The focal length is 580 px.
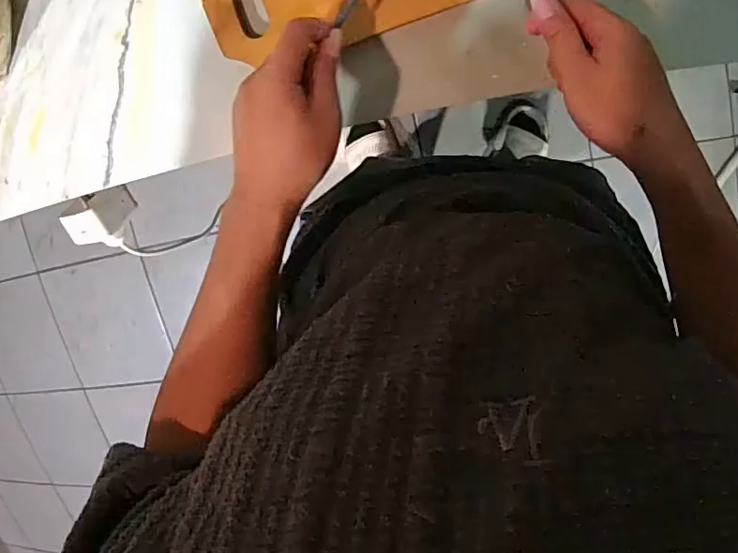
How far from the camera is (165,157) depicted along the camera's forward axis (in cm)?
48.8

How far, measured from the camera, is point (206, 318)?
368 millimetres

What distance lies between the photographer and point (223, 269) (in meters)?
0.364

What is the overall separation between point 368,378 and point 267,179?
0.163 m

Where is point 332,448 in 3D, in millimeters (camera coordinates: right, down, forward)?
(-15, 66, 215)

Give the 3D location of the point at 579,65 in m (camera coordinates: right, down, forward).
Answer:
(0.122, -0.123, 0.305)

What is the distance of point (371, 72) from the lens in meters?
0.448

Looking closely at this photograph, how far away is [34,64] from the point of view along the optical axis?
0.468m

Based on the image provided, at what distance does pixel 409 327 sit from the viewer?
0.878ft

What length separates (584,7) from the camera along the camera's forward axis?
314mm

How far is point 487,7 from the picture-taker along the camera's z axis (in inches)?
16.21

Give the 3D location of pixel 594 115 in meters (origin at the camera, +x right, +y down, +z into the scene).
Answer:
(0.129, -0.092, 0.305)

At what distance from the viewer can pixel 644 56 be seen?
0.976 feet
